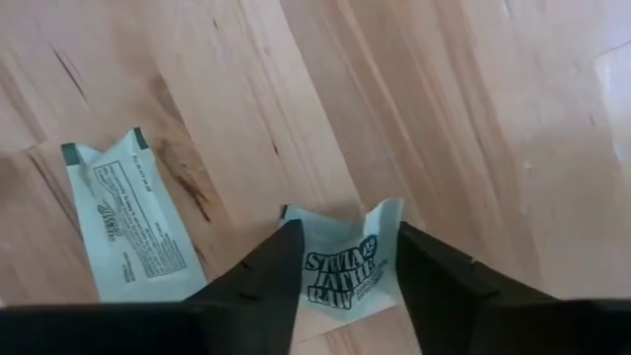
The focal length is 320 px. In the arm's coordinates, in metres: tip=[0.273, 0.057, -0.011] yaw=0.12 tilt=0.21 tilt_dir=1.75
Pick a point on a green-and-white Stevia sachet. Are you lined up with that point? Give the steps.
Green-and-white Stevia sachet: pixel (145, 265)
Going straight down, the gripper lands at: (350, 225)
Offset right in the image ≈ -0.076 m
Offset up in the image ≈ -0.016 m
Image right, in the arm's axes = (cos(yaw), sin(yaw)) = (cos(0.12), sin(0.12)) = (0.993, 0.120)
Image up, in the arm's axes = (-sin(yaw), cos(yaw)) = (-0.120, 0.993)
Move = offset right × image right + offset up × image up = -0.076 × (0.993, 0.120) + (-0.016) × (-0.120, 0.993) = (-0.074, -0.025) m
Goal = tip + move = (0.273, 0.057) + (-0.074, -0.025) = (0.199, 0.032) m
Distance to move = √((-0.074)² + (-0.025)²) = 0.078 m
Lined up (within 0.02 m)? 0.078 ≥ 0.02, so no
